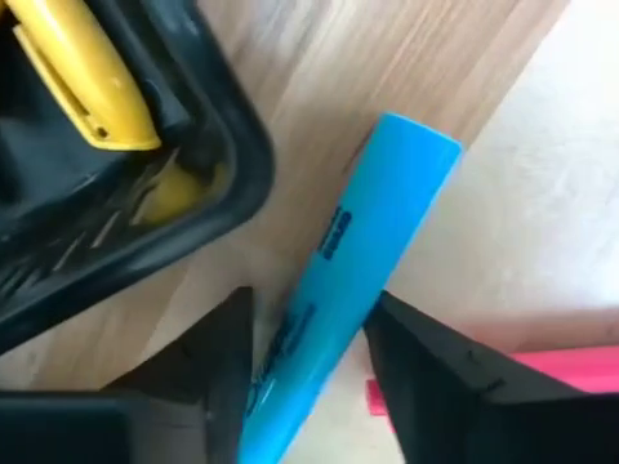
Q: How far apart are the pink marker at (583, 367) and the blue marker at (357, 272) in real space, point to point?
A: Somewhere around 64 millimeters.
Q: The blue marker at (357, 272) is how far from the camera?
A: Depth: 84 millimeters.
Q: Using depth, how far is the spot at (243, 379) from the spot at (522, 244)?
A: It's about 72 millimeters.
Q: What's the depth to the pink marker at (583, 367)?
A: That's 104 millimeters.
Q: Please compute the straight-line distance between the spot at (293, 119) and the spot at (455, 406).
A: 64 millimeters or so.
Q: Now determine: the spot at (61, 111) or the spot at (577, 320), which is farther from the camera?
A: I think the spot at (577, 320).
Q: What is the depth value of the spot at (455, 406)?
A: Around 67 millimeters.
